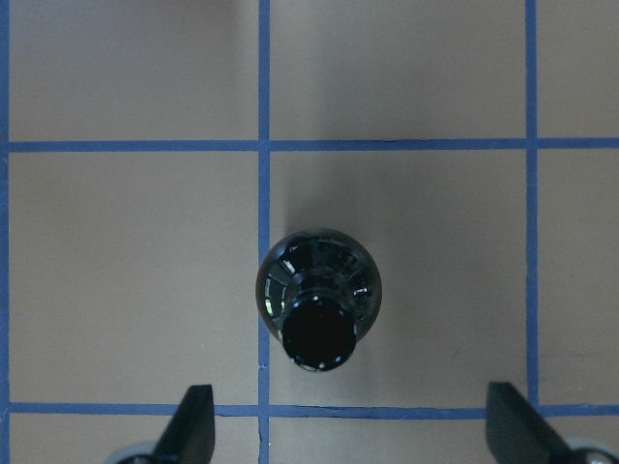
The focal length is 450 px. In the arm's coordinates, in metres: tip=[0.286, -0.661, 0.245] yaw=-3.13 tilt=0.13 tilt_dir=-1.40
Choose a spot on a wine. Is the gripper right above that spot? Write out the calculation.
Wine: pixel (319, 308)
Where the gripper would land: (331, 302)
Gap right in the picture ≈ -0.010 m
Gap up in the picture ≈ 0.032 m
Picture right, in the arm's axes = (cos(yaw), sin(yaw)) = (cos(-3.13), sin(-3.13)) = (-1.000, -0.012)
Picture up, in the arm's axes = (-sin(yaw), cos(yaw)) = (0.012, -1.000)
Move = gap right × picture right + gap up × picture up = -0.010 × (-1.000, -0.012) + 0.032 × (0.012, -1.000) = (0.010, -0.032) m
Target = tip + move = (0.286, -0.661) + (0.010, -0.032) = (0.296, -0.693) m
Distance to move = √(0.010² + (-0.032)²) = 0.034 m
Lined up (within 0.02 m)? 0.034 ≥ 0.02, so no
